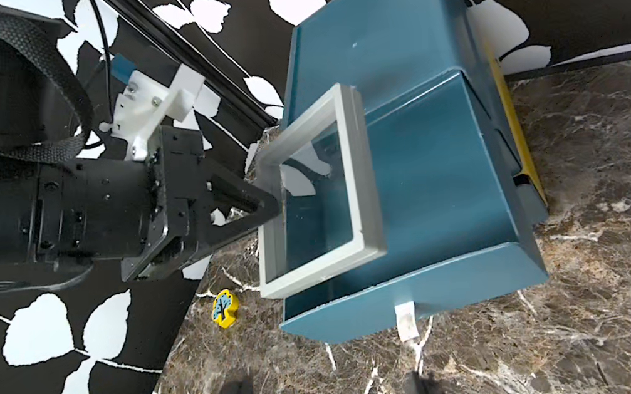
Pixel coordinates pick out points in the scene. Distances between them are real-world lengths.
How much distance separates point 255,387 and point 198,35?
0.55 metres

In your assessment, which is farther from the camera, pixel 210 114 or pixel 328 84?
pixel 210 114

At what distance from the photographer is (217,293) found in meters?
0.76

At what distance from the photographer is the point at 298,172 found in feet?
1.22

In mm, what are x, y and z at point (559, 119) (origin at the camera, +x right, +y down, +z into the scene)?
(284, -84, 478)

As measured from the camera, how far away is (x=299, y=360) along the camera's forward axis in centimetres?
57.4

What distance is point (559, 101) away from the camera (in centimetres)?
48.7

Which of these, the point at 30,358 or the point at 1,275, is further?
the point at 30,358

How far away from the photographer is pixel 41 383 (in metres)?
0.67

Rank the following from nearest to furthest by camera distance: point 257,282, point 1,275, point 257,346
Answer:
point 1,275, point 257,346, point 257,282

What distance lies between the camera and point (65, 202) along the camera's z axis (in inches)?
8.42

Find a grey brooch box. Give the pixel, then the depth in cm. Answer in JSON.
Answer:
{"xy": [361, 178], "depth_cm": 24.9}

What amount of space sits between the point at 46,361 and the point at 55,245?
0.58 meters

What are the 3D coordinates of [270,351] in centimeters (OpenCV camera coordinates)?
(-6.2, 19.8, 61.4)

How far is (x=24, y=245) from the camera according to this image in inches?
7.87

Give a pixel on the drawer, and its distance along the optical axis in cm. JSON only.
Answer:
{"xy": [410, 280], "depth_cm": 26.9}

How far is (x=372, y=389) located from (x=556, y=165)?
1.012 feet

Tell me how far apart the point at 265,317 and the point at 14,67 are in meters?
0.52

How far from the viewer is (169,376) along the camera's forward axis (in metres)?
0.74
